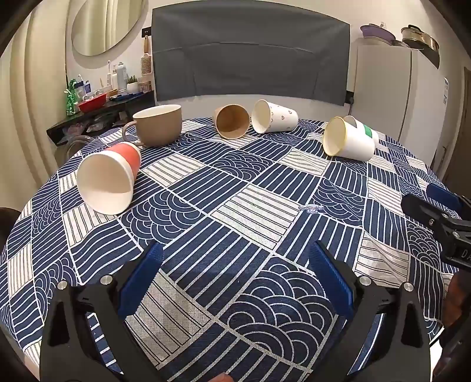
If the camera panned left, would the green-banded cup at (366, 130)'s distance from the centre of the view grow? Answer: Yes.
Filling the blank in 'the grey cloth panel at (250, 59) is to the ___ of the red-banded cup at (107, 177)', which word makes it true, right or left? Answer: Right.
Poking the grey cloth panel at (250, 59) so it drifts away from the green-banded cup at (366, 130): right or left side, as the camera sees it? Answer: Right.
